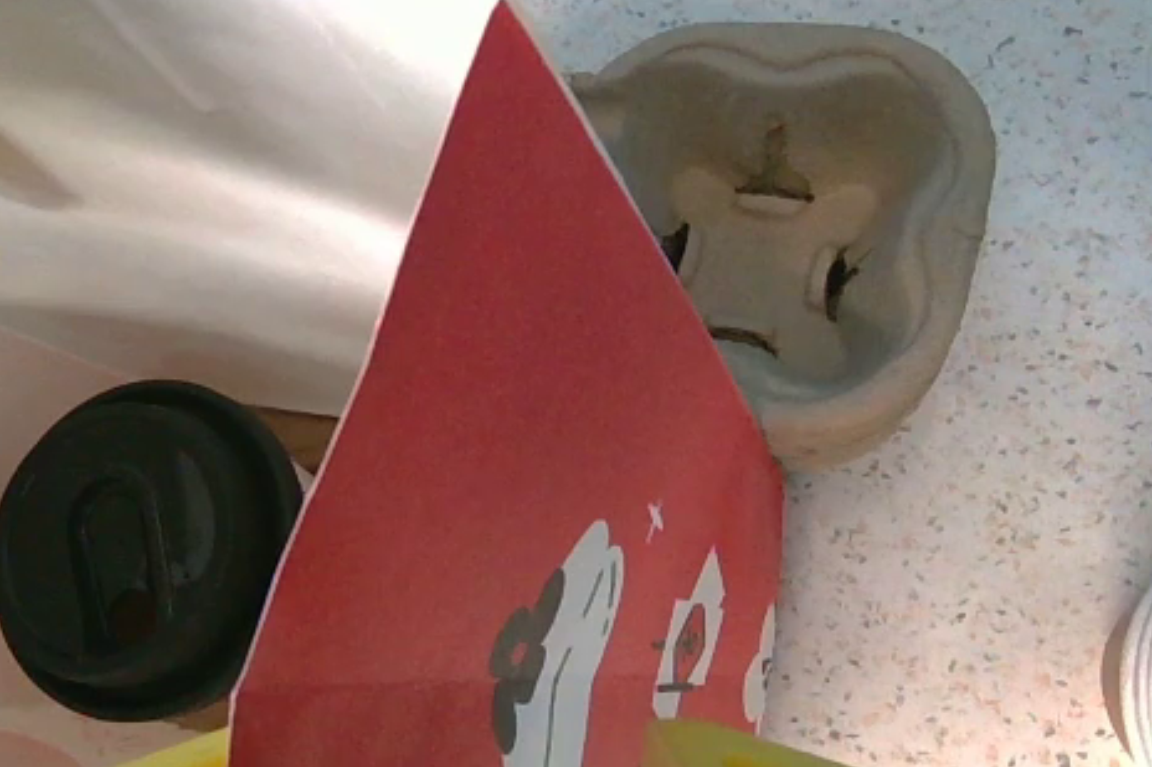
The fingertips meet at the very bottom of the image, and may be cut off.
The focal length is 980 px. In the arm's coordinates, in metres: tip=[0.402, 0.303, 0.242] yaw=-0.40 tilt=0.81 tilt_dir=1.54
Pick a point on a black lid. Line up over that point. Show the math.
Black lid: pixel (142, 544)
Going straight down, the gripper lands at: (472, 765)
Gap right in the image: about -0.127 m
Gap up in the image: about 0.042 m
Image right, in the arm's axes = (cos(yaw), sin(yaw)) = (cos(-0.40), sin(-0.40)) = (0.921, -0.389)
Image up, in the arm's axes = (-sin(yaw), cos(yaw)) = (0.389, 0.921)
Move = gap right * image right + gap up * image up = -0.127 * (0.921, -0.389) + 0.042 * (0.389, 0.921) = (-0.101, 0.088) m
Target = tip + move = (0.402, 0.303) + (-0.101, 0.088) = (0.301, 0.391) m
Length of the move = sqrt((-0.101)^2 + 0.088^2) = 0.134 m
Lined up already (within 0.02 m)? 0.134 >= 0.02, so no
